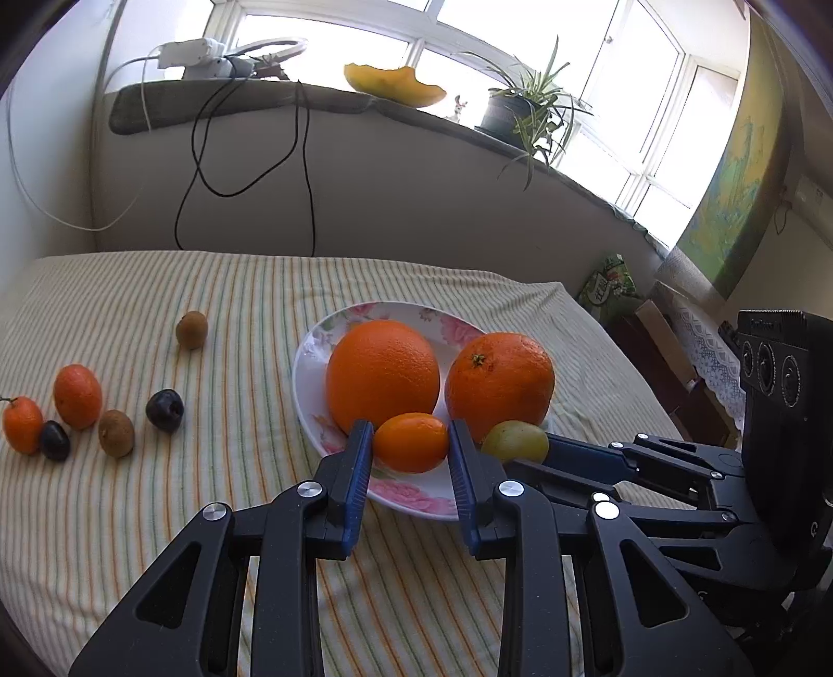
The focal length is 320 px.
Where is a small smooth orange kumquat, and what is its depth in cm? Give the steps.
Pixel: (412, 442)
Endpoints: (411, 413), (411, 473)
Apparent size = 473 - 413 = 60 px
Physical size: about 2.2 cm
Depth = focal length * physical size / apparent size = 320 * 2.2 / 60 = 11.7 cm
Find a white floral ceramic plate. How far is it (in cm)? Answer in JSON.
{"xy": [307, 364], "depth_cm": 18.5}
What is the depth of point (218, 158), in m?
0.345
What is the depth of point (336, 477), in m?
0.083
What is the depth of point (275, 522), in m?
0.062
